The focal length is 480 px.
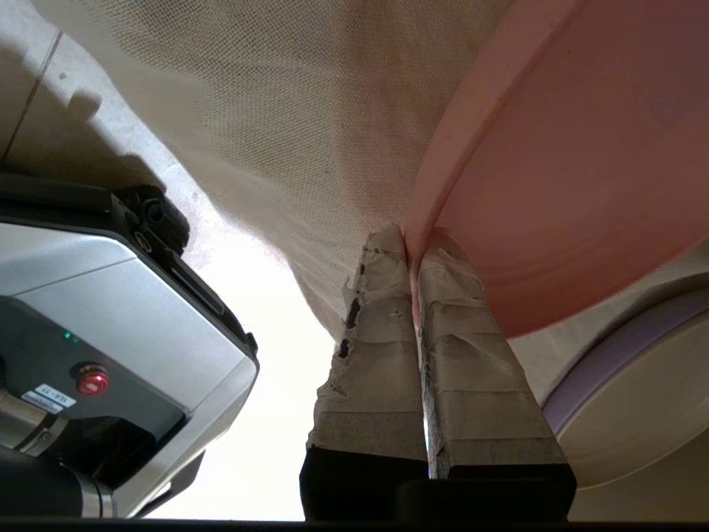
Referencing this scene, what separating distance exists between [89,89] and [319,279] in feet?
1.53

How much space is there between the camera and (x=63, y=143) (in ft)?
1.80

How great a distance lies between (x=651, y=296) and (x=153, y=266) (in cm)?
36.9

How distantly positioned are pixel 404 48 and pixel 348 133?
0.090ft

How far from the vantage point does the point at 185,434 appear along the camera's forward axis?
55.3cm

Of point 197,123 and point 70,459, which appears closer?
point 197,123

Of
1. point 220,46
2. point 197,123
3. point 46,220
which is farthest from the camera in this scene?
point 46,220

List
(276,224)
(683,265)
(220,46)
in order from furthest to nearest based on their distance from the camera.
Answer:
(683,265), (276,224), (220,46)

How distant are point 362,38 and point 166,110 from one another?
0.06 metres

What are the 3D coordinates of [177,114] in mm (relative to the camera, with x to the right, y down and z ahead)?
(-52, -44, 142)

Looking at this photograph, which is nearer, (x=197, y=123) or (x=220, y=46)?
(x=220, y=46)

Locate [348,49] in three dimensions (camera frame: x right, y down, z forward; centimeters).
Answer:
(-0.1, -5.6, 12.4)

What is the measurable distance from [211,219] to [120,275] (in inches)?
11.14

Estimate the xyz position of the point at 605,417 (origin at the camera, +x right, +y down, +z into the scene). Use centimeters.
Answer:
(19.5, 11.7, 36.1)

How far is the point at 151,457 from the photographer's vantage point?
0.56 m

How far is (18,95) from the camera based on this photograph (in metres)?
0.51

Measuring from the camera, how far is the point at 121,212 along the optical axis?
409 millimetres

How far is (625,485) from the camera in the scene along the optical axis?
414mm

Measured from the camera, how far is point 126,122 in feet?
1.86

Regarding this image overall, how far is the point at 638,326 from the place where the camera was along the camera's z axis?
0.27 metres

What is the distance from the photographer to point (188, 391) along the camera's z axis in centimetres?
51.8

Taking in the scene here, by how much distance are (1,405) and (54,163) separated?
266 mm
